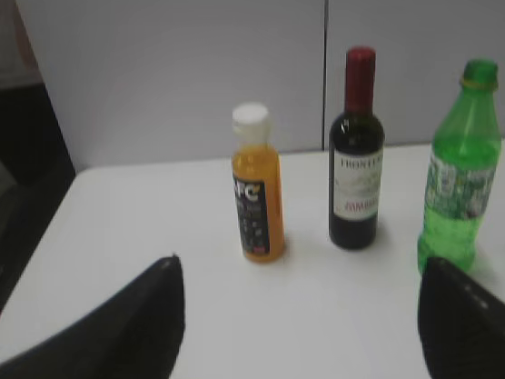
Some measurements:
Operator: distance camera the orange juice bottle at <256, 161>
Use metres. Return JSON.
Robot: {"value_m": 0.479}
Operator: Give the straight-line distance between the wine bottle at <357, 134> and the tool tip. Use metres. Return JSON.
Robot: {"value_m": 0.362}
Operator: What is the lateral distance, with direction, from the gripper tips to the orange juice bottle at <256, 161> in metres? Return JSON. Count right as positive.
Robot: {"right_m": -0.043}
